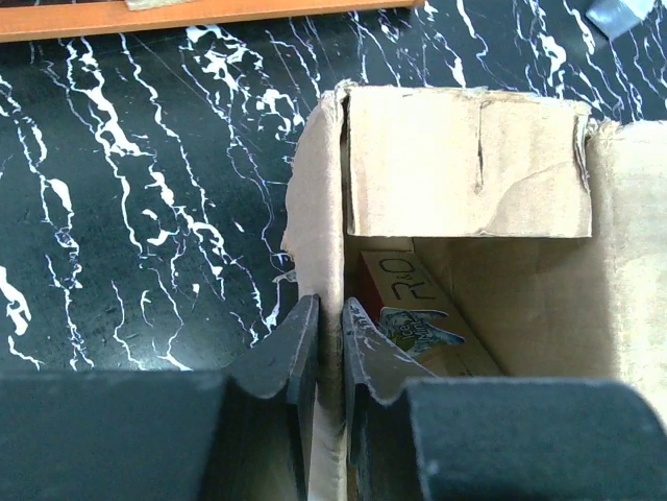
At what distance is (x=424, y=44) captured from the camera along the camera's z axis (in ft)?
1.307

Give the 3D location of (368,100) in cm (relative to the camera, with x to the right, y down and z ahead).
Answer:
(1.1, -5.2, 13.7)

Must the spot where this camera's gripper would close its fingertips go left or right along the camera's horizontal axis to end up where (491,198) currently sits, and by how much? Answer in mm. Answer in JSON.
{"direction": "right", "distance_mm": 57}

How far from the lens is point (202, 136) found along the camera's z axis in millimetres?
335

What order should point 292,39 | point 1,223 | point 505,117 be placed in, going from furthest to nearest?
point 292,39 → point 1,223 → point 505,117

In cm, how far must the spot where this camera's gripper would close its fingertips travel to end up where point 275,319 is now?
19.3

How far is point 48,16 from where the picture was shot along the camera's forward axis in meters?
0.293

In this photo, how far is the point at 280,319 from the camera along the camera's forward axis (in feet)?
1.095

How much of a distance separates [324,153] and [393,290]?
157 millimetres

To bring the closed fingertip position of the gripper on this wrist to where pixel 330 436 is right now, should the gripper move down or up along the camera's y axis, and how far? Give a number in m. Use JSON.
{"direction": "down", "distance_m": 0.038}

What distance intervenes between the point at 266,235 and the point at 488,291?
0.607ft

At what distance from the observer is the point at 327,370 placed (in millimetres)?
129

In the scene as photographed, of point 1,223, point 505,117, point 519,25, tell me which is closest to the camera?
point 505,117

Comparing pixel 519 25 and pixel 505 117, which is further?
pixel 519 25

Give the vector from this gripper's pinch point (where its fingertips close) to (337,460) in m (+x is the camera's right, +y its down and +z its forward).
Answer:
(0.003, 0.045, -0.023)

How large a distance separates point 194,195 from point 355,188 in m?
0.229

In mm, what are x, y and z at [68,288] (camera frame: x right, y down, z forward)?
(-197, 25, 298)

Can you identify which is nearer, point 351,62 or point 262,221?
point 262,221

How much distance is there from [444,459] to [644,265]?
15.2 centimetres

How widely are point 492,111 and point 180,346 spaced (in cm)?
27.3

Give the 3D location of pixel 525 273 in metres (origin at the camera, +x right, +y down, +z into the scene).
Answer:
(0.092, 0.009, 0.195)

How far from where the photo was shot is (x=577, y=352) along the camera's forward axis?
16.3 cm

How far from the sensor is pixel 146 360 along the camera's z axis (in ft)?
1.003

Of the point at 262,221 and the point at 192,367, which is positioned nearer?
the point at 192,367

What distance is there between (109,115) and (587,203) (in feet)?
1.092

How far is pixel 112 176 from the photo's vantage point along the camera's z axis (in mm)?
314

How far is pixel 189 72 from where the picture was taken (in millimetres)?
338
